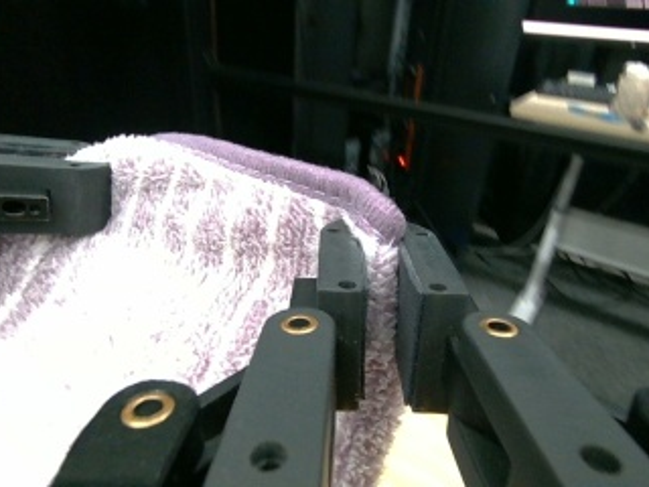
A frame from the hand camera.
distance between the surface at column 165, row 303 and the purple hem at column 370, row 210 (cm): 7
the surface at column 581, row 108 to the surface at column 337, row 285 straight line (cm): 112
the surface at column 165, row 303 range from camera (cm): 13
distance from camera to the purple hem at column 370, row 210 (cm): 11
